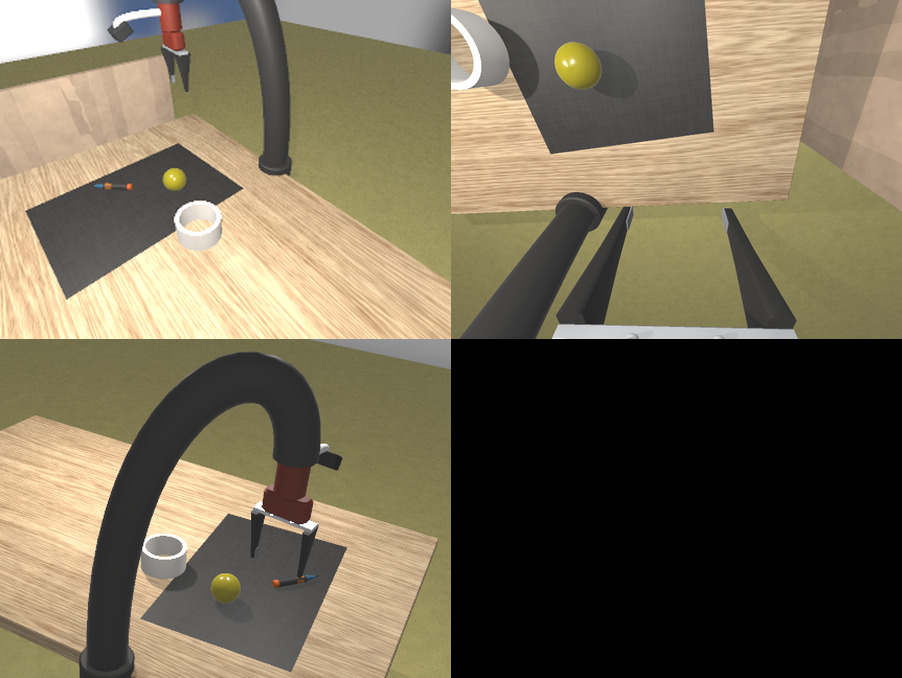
The distance from the ball @ (577, 66) to the surface at (499, 178) is 30.3 centimeters.
Along the camera's viewing axis, the ball @ (577, 66) is 25.2 centimeters out.
From where the picture was taken, the surface at (833, 250) is about 143.1 centimeters away.
